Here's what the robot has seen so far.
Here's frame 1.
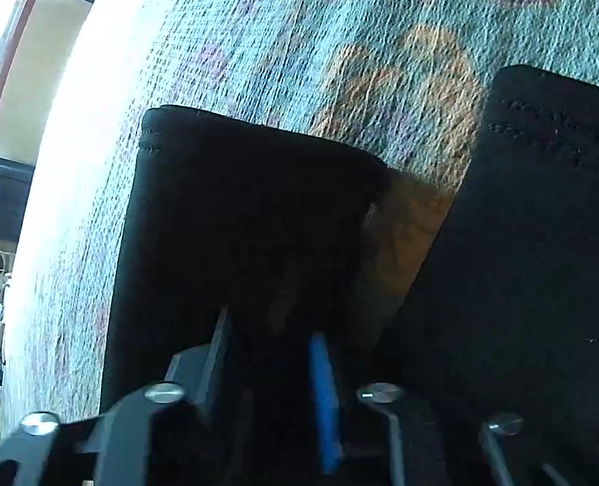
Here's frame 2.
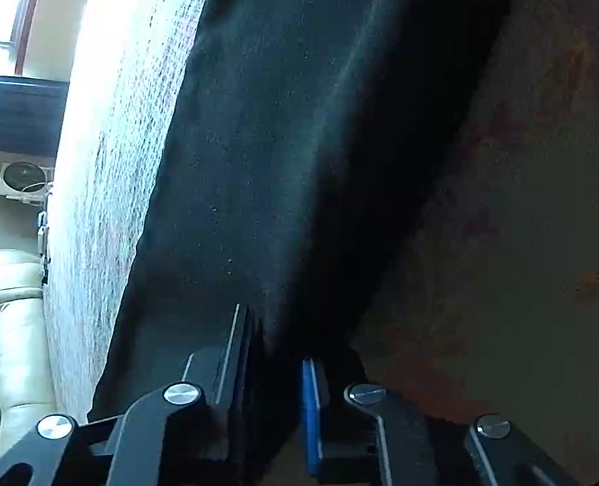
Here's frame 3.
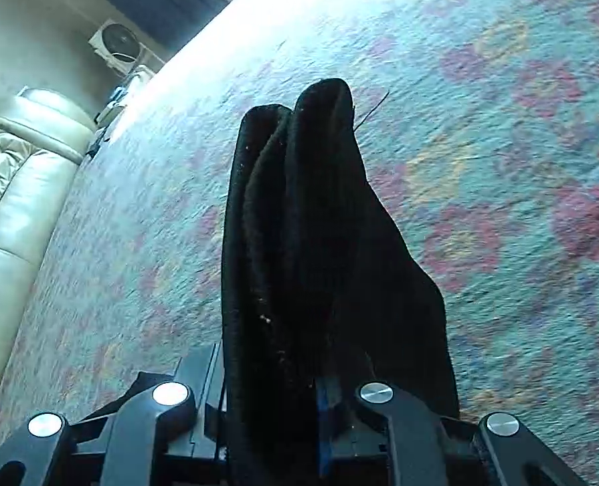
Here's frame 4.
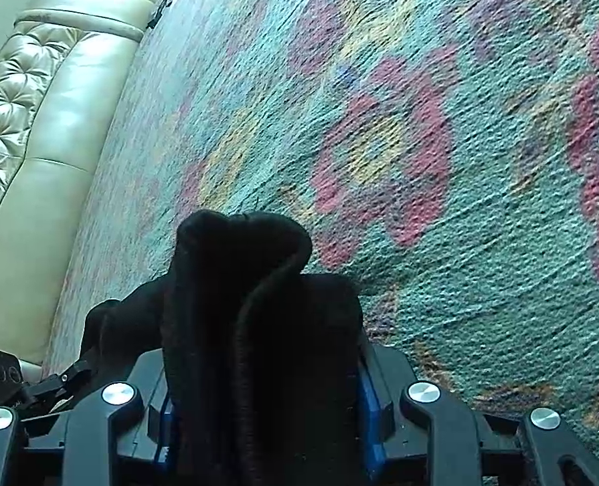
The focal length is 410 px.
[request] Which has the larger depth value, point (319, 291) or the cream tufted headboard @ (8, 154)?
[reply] cream tufted headboard @ (8, 154)
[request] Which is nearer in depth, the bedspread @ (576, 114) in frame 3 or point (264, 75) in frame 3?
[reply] bedspread @ (576, 114) in frame 3
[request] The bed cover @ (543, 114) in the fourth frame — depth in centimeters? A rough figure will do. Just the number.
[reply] 9
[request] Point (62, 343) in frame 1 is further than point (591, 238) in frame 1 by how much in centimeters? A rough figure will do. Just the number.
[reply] 34
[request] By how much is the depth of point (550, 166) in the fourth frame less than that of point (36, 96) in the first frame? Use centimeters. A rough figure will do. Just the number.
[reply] 242
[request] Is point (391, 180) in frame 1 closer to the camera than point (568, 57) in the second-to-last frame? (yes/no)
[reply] yes
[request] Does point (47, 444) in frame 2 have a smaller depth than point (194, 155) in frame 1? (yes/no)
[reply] yes
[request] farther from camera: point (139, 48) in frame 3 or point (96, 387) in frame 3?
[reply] point (139, 48) in frame 3
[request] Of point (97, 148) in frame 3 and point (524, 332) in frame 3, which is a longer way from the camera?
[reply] point (97, 148) in frame 3
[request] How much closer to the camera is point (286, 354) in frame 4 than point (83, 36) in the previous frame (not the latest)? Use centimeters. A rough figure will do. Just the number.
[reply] 244
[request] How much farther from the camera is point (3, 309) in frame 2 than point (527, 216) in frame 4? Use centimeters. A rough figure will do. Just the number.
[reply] 156
